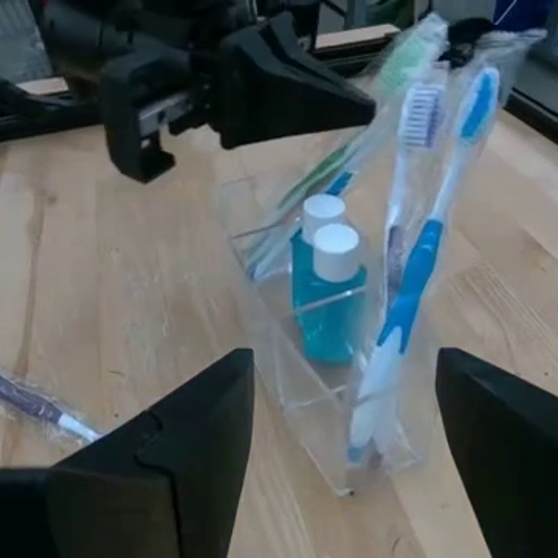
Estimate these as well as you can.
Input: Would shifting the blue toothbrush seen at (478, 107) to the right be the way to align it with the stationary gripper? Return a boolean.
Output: false
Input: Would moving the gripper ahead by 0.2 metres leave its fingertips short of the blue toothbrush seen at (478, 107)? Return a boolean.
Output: false
